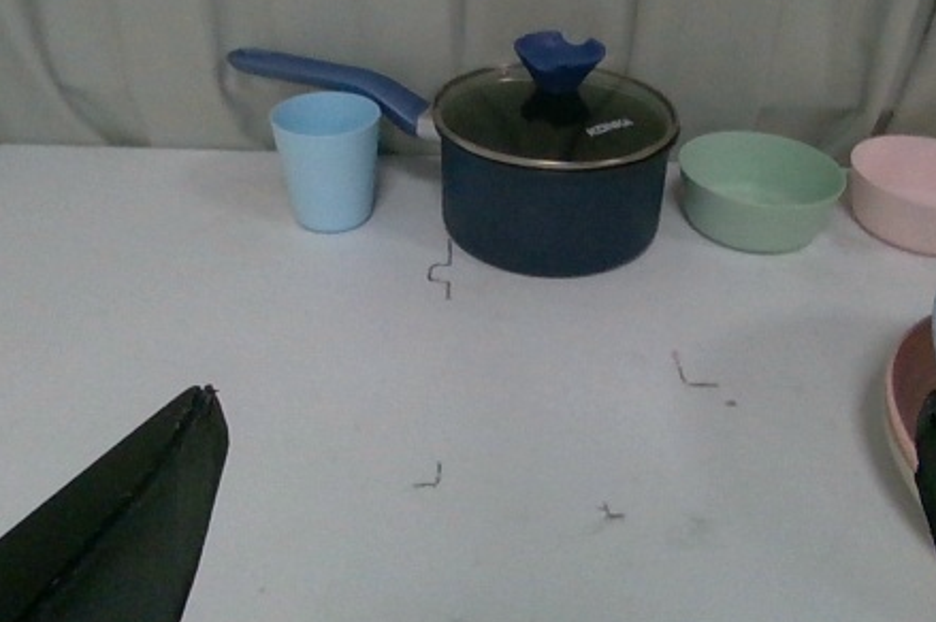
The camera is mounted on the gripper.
So the gripper opens to 89 mm. Is the green bowl located at (766, 173) too wide for it? (yes/no)
Yes.

Give the horizontal direction the green bowl located at (766, 173) has to move in to be centred in the image.
Left.

